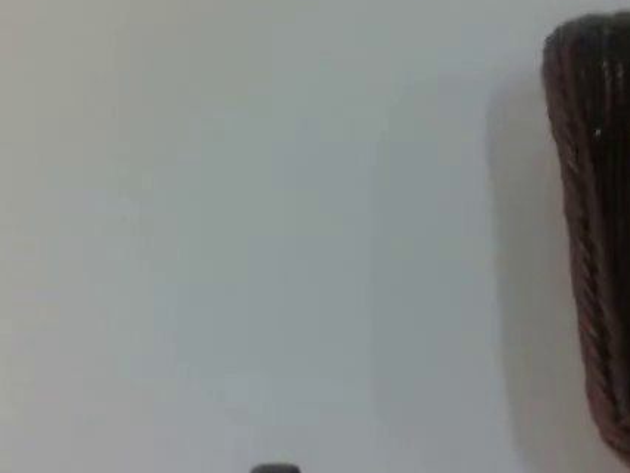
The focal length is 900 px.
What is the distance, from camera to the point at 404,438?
43.8 centimetres

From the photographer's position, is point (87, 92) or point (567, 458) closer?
point (567, 458)

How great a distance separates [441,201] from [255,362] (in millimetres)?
154

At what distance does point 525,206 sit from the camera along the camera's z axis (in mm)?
535

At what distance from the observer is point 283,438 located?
44.0cm

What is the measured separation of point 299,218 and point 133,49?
203mm

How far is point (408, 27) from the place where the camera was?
2.134ft

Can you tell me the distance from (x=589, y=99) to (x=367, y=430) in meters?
0.247

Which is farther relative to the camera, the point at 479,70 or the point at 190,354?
the point at 479,70

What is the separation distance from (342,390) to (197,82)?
26.3cm

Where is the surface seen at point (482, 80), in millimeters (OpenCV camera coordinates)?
(110, -102, 610)

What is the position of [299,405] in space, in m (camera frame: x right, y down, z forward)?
(-0.008, 0.085, 0.452)

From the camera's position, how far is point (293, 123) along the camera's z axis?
0.589 meters

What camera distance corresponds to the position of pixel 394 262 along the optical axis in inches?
20.10

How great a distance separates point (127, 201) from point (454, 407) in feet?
0.765

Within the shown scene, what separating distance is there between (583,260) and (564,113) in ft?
0.321

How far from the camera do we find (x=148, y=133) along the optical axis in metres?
0.587

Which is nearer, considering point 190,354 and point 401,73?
point 190,354

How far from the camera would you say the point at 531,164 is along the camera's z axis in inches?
21.91

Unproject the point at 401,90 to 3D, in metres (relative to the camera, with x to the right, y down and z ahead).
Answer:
(0.057, -0.096, 0.606)

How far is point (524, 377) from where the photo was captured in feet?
1.505
